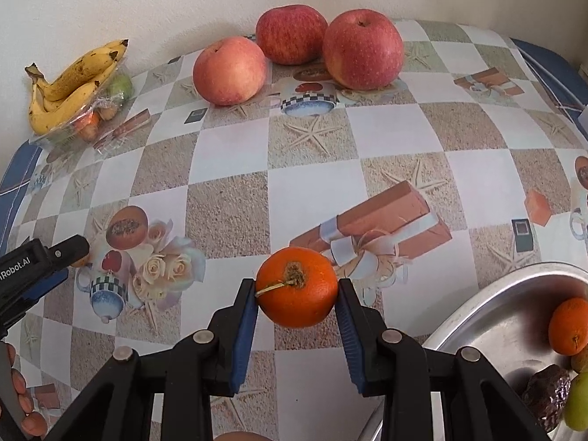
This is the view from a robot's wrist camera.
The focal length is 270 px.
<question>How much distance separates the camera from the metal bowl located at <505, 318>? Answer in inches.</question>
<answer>Approximately 4.8 inches.</answer>
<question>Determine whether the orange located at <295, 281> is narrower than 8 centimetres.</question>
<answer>Yes</answer>
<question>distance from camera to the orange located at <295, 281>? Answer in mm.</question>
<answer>Roughly 105 millimetres.</answer>
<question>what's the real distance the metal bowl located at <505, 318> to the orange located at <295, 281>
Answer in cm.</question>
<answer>I get 14.1 centimetres.</answer>
